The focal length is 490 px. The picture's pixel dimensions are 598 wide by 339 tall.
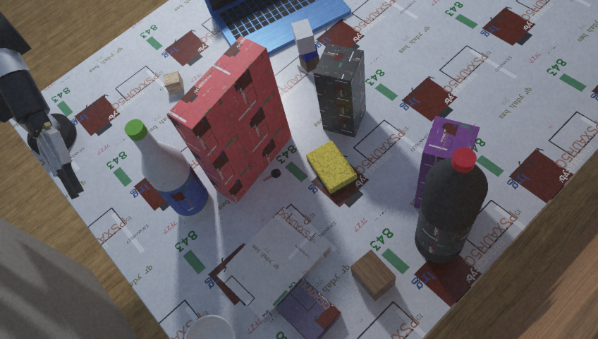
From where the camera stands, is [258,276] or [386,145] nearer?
[258,276]

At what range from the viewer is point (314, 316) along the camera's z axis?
852mm

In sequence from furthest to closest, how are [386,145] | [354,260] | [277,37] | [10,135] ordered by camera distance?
[10,135] → [277,37] → [386,145] → [354,260]

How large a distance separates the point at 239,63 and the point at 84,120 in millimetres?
549

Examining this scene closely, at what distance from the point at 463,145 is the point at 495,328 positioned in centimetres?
103.9

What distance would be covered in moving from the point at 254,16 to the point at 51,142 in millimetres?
617

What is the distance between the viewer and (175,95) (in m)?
1.171

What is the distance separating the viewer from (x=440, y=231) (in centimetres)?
76.8

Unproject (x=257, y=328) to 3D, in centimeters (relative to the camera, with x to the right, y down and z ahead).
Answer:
(-7.6, 28.7, 88.4)

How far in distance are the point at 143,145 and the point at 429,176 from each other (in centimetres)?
44.4

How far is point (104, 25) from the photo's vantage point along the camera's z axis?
250.5 cm

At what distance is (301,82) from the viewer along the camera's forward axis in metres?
1.136

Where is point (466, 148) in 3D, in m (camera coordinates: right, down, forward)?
(0.222, -0.028, 0.650)

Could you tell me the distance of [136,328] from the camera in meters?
1.731

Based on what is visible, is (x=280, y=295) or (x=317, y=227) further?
(x=317, y=227)

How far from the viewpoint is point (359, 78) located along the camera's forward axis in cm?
93.9

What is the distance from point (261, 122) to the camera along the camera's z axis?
36.64 inches

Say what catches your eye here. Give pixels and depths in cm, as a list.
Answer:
- box [234,119]: 84.9 cm
- bottle [450,205]: 69.0 cm
- cube [173,82]: 114.3 cm
- block [303,37]: 102.4 cm
